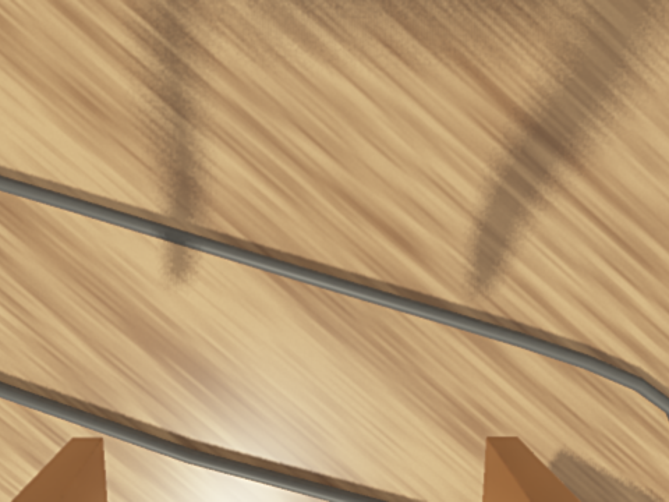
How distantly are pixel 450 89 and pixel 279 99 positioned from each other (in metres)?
0.045

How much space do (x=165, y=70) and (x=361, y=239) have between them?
7.0 cm

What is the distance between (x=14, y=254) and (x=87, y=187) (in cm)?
2.9

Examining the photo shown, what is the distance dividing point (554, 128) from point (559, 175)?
0.012m

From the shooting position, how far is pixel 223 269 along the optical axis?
0.144m

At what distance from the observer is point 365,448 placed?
0.153 m

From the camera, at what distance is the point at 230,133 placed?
0.138 m

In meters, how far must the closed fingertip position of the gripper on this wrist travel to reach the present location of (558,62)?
0.121

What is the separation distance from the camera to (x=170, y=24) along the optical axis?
0.134 metres

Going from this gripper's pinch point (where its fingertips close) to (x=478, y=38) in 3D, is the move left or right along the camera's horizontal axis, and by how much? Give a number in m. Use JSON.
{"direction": "right", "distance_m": 0.045}

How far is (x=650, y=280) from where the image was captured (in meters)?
0.150

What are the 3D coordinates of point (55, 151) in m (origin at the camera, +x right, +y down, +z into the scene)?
(-0.077, -0.028, 0.137)

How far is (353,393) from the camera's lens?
0.493 feet

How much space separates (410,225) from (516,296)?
3.6 centimetres

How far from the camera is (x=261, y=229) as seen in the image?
142 millimetres

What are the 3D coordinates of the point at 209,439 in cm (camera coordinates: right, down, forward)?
(-3.7, 5.6, 15.0)

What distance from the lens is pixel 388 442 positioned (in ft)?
0.502

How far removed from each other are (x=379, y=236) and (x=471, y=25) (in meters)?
0.060

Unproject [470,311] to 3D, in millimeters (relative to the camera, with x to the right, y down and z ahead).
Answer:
(38, 17, 149)

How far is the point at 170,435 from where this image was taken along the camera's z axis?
150 millimetres

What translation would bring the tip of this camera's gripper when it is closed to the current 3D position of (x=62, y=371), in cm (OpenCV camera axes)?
(-7.2, -0.9, 4.2)
